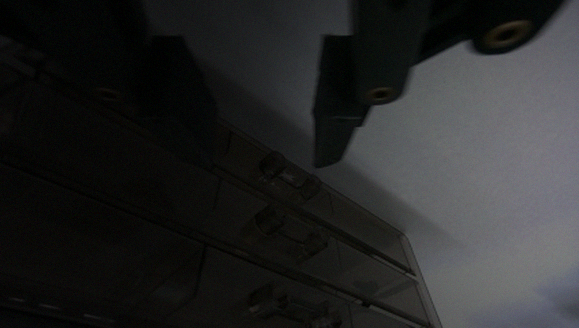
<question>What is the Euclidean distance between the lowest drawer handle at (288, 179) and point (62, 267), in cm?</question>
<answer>About 9.9 cm</answer>
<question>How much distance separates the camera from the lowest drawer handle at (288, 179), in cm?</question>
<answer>About 15.2 cm</answer>
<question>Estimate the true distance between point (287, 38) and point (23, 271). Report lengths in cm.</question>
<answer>About 11.5 cm</answer>
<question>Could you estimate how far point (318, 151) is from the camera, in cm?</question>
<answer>About 9.0 cm</answer>
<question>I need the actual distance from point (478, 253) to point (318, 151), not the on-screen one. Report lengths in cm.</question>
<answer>About 22.5 cm</answer>
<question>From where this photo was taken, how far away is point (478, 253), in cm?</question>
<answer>About 24.2 cm</answer>
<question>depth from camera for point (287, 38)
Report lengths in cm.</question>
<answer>About 12.7 cm</answer>
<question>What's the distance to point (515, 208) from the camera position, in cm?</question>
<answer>About 20.7 cm</answer>
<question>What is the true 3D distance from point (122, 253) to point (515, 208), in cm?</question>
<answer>About 24.0 cm</answer>
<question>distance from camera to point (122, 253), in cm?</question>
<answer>About 8.1 cm</answer>
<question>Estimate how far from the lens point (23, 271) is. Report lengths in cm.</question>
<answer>About 6.5 cm</answer>
